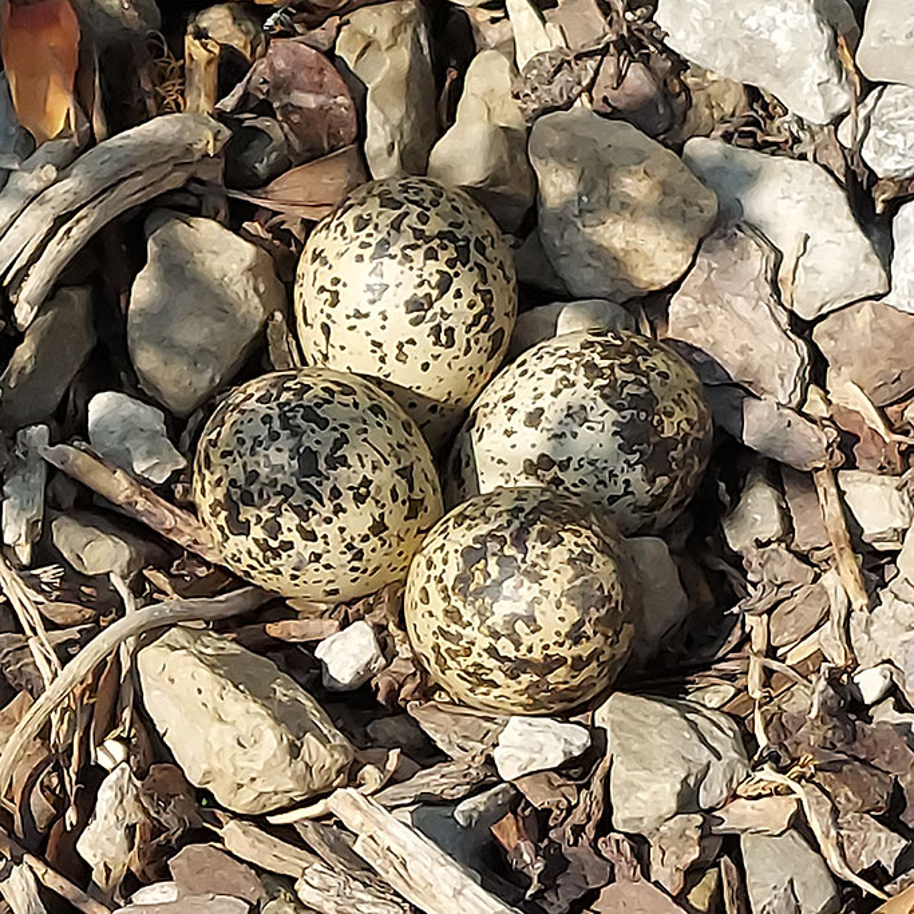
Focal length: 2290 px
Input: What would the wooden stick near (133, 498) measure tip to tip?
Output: Approx. 0.026m.
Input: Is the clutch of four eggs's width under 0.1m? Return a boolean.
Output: True
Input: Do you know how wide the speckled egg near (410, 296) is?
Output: Approx. 0.028m.
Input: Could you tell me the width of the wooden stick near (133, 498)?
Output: Approx. 0.004m.
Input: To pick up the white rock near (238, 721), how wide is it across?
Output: Approx. 0.016m.
